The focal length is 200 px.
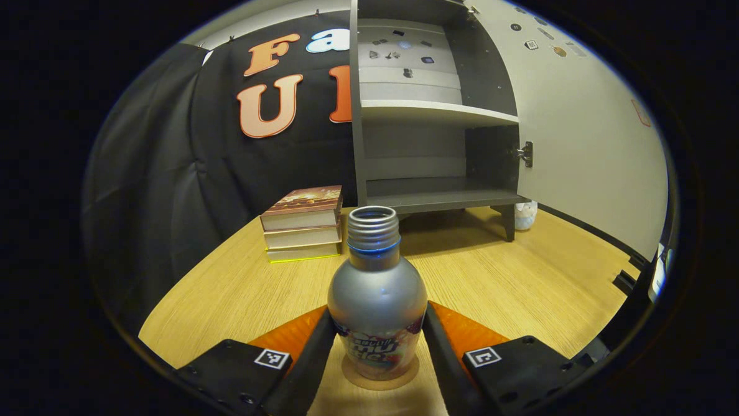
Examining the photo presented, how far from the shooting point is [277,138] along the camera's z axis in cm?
69.8

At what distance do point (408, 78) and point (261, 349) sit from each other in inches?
29.01

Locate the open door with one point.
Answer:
[589, 127]

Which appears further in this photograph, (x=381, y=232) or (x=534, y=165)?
(x=534, y=165)

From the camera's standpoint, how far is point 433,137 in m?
0.550

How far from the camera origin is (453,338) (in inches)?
3.17

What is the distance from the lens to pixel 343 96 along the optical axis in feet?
2.192

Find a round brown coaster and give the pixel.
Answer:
(410,377)

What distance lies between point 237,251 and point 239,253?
0.052 feet

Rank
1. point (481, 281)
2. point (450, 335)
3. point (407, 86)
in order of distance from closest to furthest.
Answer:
point (450, 335)
point (481, 281)
point (407, 86)

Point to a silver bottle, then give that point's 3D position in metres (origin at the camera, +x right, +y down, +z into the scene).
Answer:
(377,295), at (0.004, 0.052, 0.096)

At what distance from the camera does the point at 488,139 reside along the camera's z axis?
43.2 centimetres

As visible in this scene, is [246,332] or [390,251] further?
[246,332]

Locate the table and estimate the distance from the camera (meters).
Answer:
(508, 283), 0.263 meters

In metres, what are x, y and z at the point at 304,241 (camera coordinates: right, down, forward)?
(-0.141, 0.082, 0.409)

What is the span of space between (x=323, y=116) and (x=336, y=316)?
781mm

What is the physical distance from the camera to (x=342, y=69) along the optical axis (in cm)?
63.4

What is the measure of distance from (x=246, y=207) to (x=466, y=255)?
0.862 m

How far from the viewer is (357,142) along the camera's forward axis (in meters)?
0.307

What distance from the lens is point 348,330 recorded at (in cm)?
9.9

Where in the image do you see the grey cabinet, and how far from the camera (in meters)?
[427, 114], 0.345 meters

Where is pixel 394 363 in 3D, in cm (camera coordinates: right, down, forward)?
(1.8, 13.6, 10.9)
